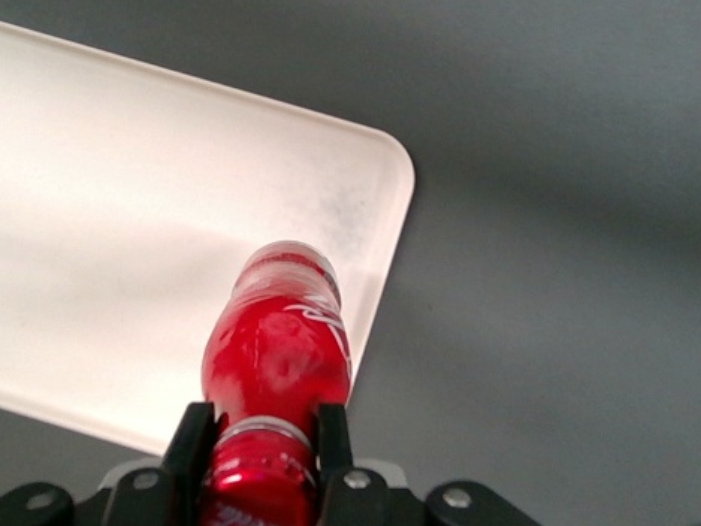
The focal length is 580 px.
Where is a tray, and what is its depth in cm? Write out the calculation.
Pixel: (48, 221)
Edges: (61, 425), (163, 69)
Apparent span = sqrt((163 - 61)^2 + (425 - 69)^2) = 370 px
True span: about 27.4 cm
Distance = focal length * true span / apparent span = 580 * 27.4 / 370 = 43.0 cm
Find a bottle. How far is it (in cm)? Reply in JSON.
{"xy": [274, 350], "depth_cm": 16.8}
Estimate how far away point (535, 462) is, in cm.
42.5
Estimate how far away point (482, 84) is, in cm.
40.2
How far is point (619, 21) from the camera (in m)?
0.40
